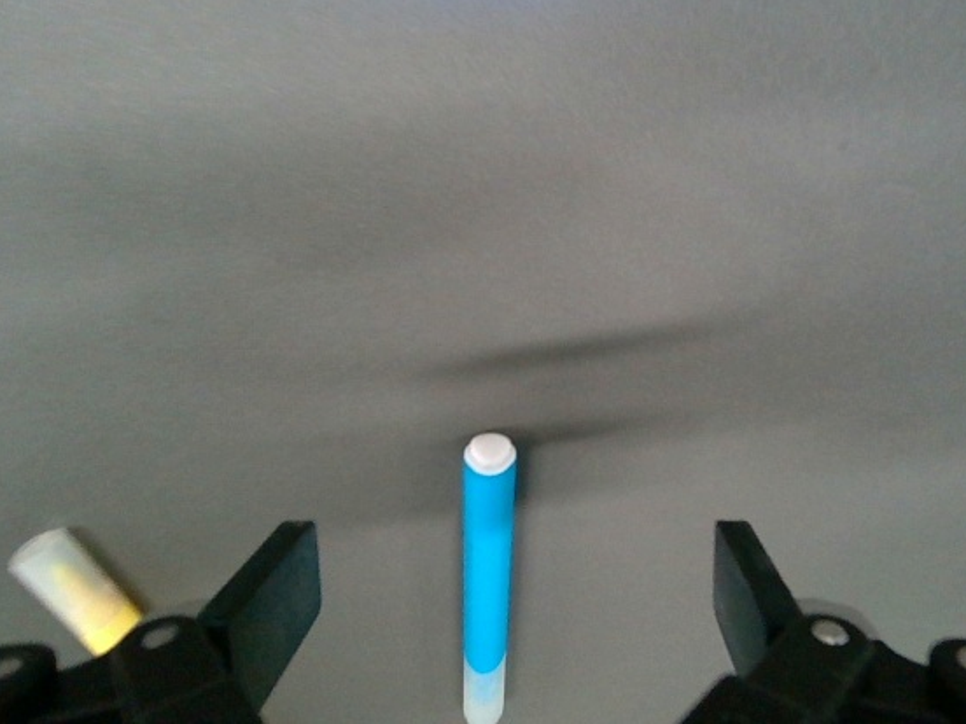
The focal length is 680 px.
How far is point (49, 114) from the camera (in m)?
0.16
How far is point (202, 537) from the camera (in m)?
0.22
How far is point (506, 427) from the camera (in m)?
0.20
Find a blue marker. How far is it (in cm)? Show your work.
Location: (490, 453)
Endpoints: (464, 578), (510, 579)
Span in pixels = √((510 − 464)² + (579 − 578)²) = 46 px
Real span ≈ 1.4 cm
Depth = focal length × real span / span in pixels = 680 × 1.4 / 46 = 20.7 cm
